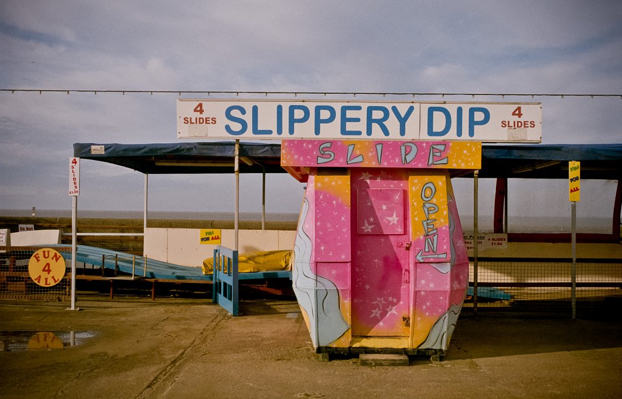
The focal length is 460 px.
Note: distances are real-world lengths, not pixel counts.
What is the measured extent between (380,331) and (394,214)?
5.16 feet

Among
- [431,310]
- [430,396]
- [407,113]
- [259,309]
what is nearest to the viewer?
[430,396]

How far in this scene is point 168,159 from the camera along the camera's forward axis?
11.0m

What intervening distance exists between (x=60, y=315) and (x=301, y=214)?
5335 mm

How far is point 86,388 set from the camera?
5.01 meters

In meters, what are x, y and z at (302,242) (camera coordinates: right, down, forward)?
(-0.12, 0.58, 6.16)

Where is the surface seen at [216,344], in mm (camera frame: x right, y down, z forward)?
(-1397, 2150, 6735)

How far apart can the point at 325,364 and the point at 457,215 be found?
104 inches

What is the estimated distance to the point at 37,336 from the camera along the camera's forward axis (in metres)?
7.04

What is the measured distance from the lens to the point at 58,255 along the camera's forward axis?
30.1 ft

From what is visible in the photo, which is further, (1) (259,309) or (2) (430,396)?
(1) (259,309)

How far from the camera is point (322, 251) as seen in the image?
5.86 m

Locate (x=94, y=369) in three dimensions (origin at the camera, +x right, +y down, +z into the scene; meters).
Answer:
(-2.67, 2.10, 5.61)

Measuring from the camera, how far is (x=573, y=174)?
8.66 metres

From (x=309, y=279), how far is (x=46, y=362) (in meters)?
3.55

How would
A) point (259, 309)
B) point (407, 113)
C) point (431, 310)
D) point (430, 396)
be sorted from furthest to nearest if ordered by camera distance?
point (259, 309), point (407, 113), point (431, 310), point (430, 396)

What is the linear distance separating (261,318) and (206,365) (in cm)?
278

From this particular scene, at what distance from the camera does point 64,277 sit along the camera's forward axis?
10.2 metres

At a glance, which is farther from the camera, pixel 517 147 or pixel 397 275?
pixel 517 147

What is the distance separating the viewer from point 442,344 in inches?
235

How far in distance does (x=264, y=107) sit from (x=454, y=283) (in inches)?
176

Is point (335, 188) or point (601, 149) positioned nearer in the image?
point (335, 188)

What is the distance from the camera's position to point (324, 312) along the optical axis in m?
5.90
